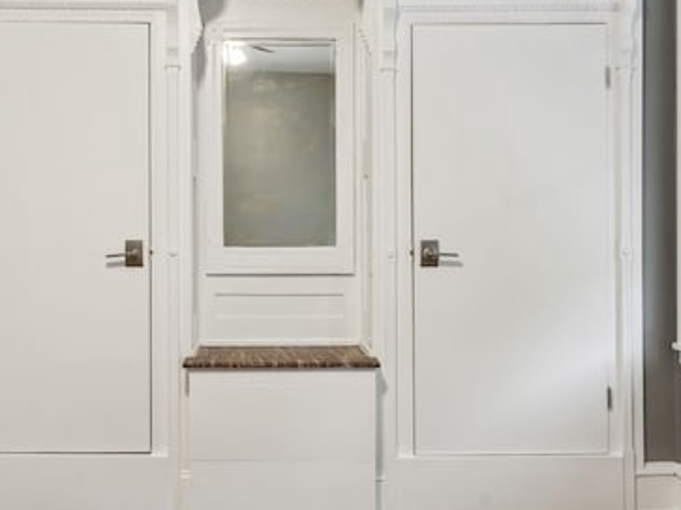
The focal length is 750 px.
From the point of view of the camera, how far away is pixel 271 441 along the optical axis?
2891 mm

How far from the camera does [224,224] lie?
3.22m

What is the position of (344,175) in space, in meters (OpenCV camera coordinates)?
(0.01, -0.35, 3.25)

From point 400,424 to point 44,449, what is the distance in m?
1.42

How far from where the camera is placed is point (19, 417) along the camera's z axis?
9.57 feet

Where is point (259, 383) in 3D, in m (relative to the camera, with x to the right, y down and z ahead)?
(-0.31, 0.49, 2.89)

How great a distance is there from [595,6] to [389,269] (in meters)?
1.33

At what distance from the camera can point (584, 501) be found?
3099 millimetres

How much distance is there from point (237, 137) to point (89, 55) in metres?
0.70

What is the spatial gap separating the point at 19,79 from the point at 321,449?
73.6 inches

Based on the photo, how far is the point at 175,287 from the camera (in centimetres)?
296

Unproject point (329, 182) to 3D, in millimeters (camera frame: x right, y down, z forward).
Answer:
(-52, -315, 3254)

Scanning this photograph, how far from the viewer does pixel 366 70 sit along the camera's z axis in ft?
10.4

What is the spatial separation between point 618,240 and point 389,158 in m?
0.97

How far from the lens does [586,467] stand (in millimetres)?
3099

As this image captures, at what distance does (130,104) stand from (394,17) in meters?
1.10

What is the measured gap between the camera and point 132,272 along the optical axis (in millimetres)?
2941

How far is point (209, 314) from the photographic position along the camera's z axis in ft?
10.6
